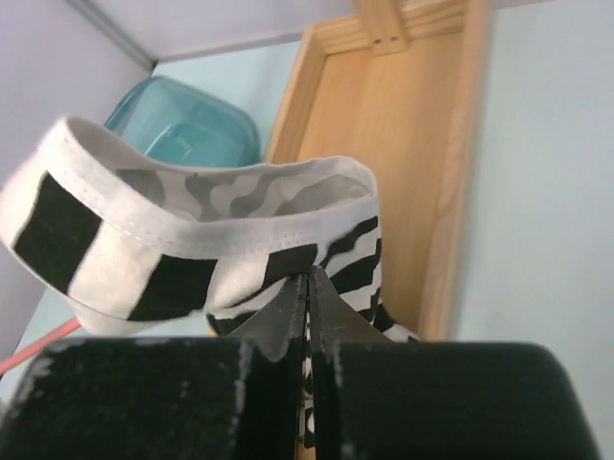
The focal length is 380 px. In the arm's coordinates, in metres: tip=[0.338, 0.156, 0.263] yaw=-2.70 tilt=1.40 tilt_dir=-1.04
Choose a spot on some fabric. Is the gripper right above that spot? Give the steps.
Fabric: at (146, 241)
Spot straight below the gripper: (308, 274)
Offset right in the picture ≈ -0.026 m
Offset up in the picture ≈ -0.004 m
Picture right, in the arm's axes = (cos(yaw), sin(yaw)) = (cos(-2.70), sin(-2.70)) = (-0.904, -0.427)
Picture up, in the arm's axes = (-sin(yaw), cos(yaw)) = (0.427, -0.904)
Move = offset right × picture right + offset up × picture up = -0.026 × (-0.904, -0.427) + (-0.004) × (0.427, -0.904) = (0.022, 0.015) m
Target = tip + move = (0.338, 0.156) + (0.022, 0.015) = (0.360, 0.171) m
Distance to move = √(0.022² + 0.015²) = 0.027 m
Lined up (within 0.02 m)? 0.027 ≥ 0.02, so no
